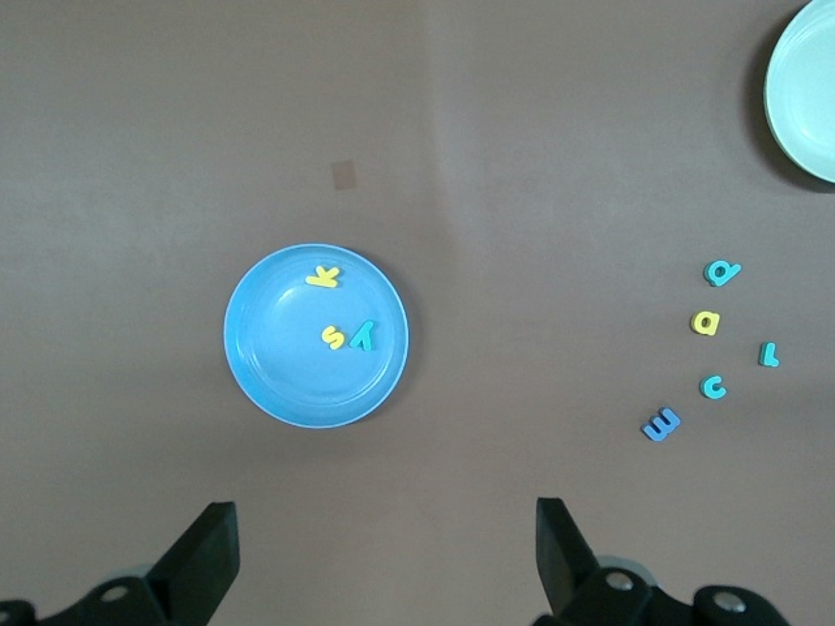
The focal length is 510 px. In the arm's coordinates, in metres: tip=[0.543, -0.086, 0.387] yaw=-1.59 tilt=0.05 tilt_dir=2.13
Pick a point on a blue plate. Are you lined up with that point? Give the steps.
Blue plate: at (311, 385)
Where the gripper would land: (427, 333)
Error right in the picture: about -0.130 m
Error up in the picture: about -0.057 m
Picture right, in the arm's axes = (cos(yaw), sin(yaw)) = (cos(-1.59), sin(-1.59)) = (-0.019, -1.000)
Picture up, in the arm's axes = (-sin(yaw), cos(yaw)) = (1.000, -0.019)
Move = error right * picture right + error up * picture up = -0.130 * (-0.019, -1.000) + (-0.057) * (1.000, -0.019) = (-0.055, 0.131) m
Target = tip + move = (0.543, -0.086) + (-0.055, 0.131) = (0.488, 0.045) m
Length of the move = sqrt((-0.055)^2 + 0.131^2) = 0.142 m
Lined up (within 0.02 m)? 0.142 >= 0.02, so no
